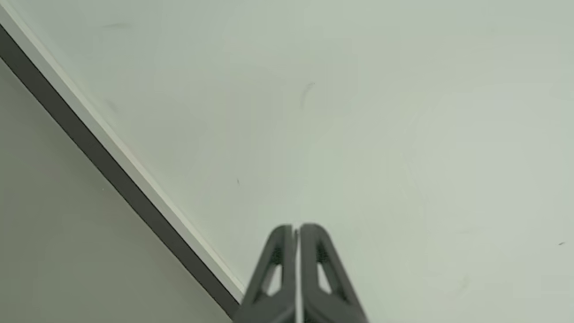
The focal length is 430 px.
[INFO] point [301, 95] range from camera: 613 millimetres
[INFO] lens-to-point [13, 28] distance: 618 millimetres
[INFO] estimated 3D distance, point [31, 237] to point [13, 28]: 298 millimetres
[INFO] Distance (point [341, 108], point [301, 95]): 60 millimetres
